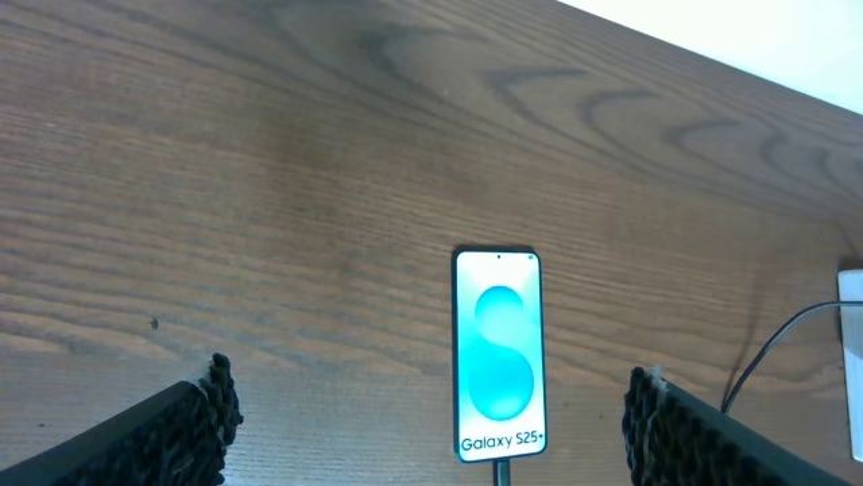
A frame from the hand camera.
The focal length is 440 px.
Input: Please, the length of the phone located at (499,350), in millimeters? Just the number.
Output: 158
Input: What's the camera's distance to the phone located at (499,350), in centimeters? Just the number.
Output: 33.6
